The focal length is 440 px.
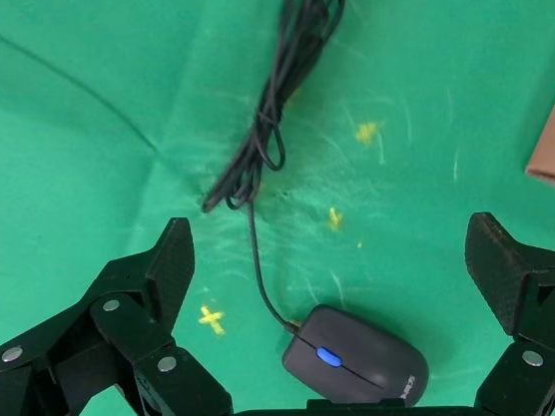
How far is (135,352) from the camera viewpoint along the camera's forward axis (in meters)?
0.09

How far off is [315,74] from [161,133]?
0.297 feet

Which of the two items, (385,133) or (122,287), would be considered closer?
(122,287)

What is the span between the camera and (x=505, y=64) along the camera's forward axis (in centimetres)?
26.7

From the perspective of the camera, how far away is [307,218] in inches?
10.35

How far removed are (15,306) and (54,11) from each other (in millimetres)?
151

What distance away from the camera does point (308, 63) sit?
23.3 centimetres

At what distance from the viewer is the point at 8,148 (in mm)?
218

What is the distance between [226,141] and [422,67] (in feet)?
0.41

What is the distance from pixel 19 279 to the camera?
234 mm

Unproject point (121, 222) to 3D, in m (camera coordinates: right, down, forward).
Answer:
(-0.083, 0.008, 0.239)

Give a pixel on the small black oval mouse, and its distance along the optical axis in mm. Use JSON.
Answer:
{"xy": [356, 369], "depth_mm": 272}

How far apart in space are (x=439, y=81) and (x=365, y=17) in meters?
0.06

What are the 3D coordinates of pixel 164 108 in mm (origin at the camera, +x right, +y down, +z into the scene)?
(-58, -52, 229)

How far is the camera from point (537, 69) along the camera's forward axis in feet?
0.90

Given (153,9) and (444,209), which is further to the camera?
(444,209)

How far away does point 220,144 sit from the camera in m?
0.24
